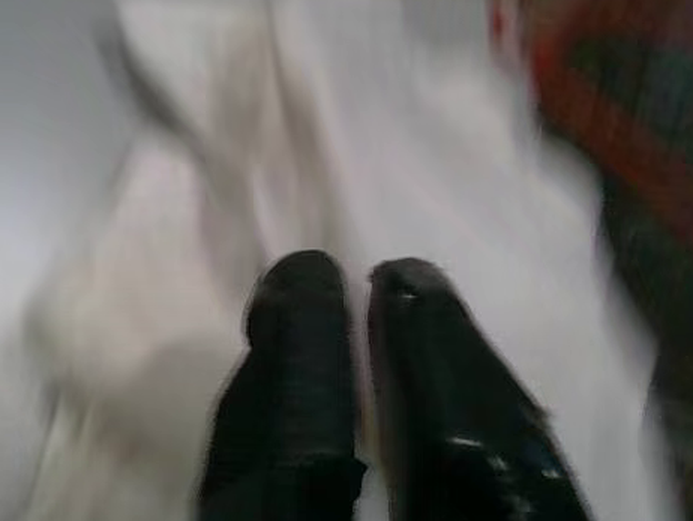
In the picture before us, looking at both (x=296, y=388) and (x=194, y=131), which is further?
(x=194, y=131)

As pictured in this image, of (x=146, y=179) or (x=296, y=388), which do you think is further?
(x=146, y=179)

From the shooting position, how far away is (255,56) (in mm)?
213

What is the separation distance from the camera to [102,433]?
14.1 centimetres

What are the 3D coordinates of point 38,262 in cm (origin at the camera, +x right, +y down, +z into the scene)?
(-8.6, 0.1, 16.6)

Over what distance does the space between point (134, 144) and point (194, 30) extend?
0.163 feet

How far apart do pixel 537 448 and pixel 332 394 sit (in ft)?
0.072

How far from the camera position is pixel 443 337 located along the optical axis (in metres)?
0.074

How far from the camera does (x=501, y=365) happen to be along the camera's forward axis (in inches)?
2.86

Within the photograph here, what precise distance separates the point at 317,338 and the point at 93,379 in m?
0.096

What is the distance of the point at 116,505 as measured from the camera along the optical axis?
0.446 feet

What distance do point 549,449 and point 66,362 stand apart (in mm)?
123

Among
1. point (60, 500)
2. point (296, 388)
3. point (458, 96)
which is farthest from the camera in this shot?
point (458, 96)

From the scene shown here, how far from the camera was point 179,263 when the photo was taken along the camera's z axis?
7.06 inches

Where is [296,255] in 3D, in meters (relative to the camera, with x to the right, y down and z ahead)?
(-0.008, -0.001, 0.098)

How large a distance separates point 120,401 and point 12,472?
0.088ft

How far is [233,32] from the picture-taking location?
22.0cm

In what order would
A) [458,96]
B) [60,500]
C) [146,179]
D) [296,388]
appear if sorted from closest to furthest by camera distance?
[296,388] < [60,500] < [146,179] < [458,96]

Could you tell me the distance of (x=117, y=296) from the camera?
0.165m

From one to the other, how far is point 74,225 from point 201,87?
0.066m

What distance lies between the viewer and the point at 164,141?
20.5 centimetres

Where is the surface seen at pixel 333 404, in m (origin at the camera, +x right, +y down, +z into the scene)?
(-0.001, 0.015, 0.065)
